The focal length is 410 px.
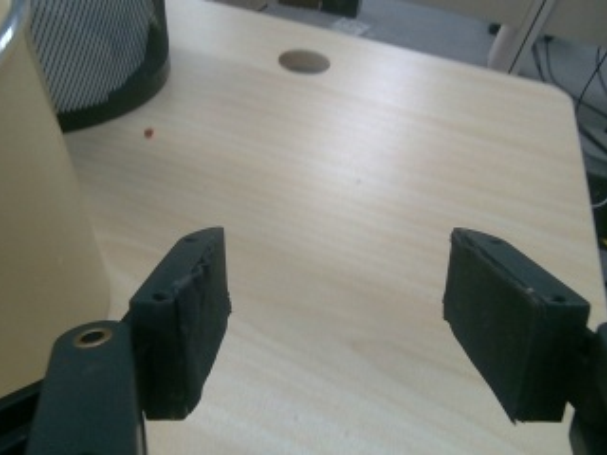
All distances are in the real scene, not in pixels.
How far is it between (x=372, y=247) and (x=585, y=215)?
15.8 cm

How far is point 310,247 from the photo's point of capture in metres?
0.241

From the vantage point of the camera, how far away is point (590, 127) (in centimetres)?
154.4

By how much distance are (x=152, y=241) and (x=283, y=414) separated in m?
0.119

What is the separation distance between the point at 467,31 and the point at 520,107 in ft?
6.370

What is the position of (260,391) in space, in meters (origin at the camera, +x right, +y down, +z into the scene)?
(-0.019, 0.073, 0.183)

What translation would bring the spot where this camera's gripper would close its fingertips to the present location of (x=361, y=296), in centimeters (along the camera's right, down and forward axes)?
(2.3, 3.1, 10.8)

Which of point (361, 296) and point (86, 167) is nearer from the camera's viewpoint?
point (361, 296)

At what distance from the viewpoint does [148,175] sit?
0.268 m

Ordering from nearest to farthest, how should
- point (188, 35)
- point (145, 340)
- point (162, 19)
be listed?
point (145, 340) < point (162, 19) < point (188, 35)

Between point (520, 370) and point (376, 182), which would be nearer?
point (520, 370)

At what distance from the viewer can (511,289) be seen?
74mm

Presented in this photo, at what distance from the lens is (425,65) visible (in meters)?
0.409

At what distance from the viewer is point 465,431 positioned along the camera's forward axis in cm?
18.0

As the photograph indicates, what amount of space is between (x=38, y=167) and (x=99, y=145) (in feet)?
0.547

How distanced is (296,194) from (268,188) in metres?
0.019

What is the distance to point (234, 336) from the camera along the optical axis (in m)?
0.199

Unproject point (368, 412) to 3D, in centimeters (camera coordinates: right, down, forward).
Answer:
(2.9, 8.1, 18.1)

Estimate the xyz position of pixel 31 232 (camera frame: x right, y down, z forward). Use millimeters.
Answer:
(-88, 2, 132)

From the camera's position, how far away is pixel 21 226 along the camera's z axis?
12.7cm

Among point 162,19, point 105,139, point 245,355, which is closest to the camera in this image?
point 245,355

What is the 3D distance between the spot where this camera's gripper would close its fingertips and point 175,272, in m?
0.048

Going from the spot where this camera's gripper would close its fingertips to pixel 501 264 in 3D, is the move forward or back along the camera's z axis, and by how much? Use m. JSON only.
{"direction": "back", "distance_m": 0.032}

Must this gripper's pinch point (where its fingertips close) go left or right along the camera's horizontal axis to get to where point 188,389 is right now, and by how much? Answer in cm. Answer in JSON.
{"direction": "left", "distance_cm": 2.8}

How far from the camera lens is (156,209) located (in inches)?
9.79

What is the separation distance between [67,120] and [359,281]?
0.229 m

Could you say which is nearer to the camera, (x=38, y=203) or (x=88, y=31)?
(x=38, y=203)
